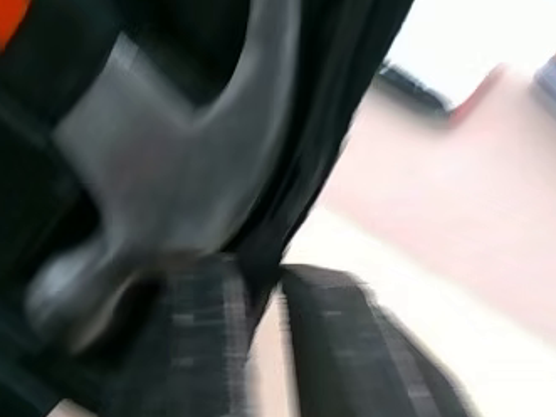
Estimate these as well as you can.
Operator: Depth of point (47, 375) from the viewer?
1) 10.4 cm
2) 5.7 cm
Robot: 1
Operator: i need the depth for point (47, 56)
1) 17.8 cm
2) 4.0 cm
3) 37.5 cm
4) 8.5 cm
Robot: 4
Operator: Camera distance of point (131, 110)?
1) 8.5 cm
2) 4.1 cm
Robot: 1
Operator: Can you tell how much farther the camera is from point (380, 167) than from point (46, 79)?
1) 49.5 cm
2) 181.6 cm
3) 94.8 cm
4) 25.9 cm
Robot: 4
